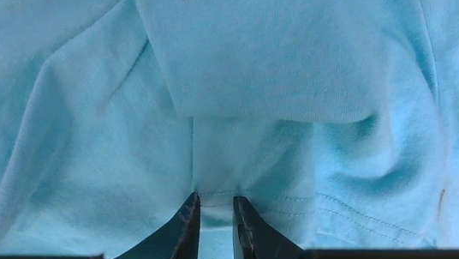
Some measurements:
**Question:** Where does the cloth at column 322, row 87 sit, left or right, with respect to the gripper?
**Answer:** right

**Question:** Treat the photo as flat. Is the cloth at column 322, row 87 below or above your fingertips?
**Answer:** above

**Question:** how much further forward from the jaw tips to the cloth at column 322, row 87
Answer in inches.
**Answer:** 0.5 inches

